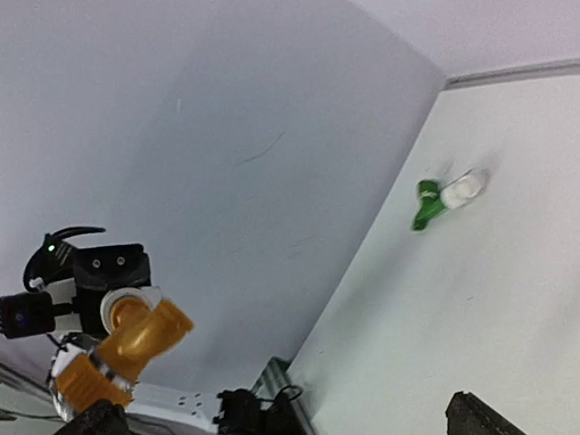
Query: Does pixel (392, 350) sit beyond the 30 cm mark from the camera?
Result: Yes
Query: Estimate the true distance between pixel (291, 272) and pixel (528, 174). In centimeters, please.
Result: ~48.4 cm
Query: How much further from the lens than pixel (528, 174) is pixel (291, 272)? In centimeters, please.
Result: ~30.7 cm
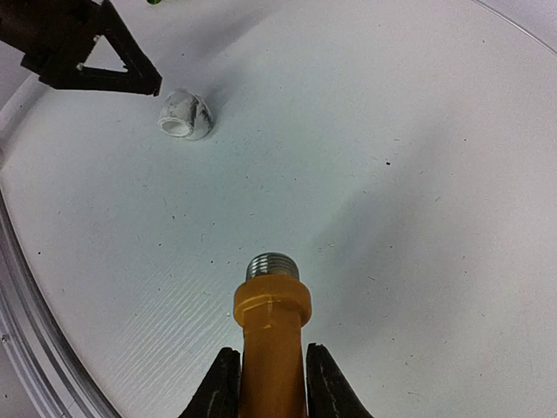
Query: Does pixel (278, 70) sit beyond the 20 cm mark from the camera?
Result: Yes
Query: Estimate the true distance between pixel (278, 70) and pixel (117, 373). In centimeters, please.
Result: ~34.8 cm
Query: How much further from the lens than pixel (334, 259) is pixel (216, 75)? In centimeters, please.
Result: ~8.2 cm
